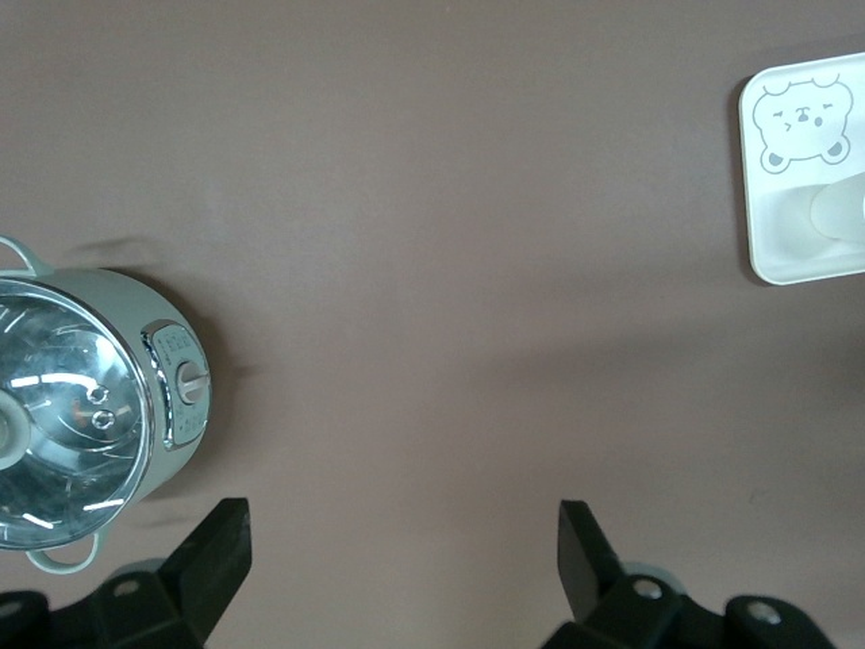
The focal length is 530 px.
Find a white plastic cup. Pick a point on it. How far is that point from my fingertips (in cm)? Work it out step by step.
Where the fingertips would meet: at (403, 528), depth ~ 16.4 cm
White plastic cup: at (839, 203), depth ~ 53.1 cm
Forward = object depth - fingertip depth = 53.1 - 16.4 = 36.7 cm
Right of the fingertips ~ 42.2 cm
Down from the fingertips ~ -19.2 cm
Distance = sqrt(forward**2 + right**2 + down**2) = sqrt(36.7**2 + 42.2**2 + (-19.2)**2) = 59.1 cm
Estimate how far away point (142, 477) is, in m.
0.459
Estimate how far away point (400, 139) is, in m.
0.545
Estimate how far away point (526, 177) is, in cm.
55.0
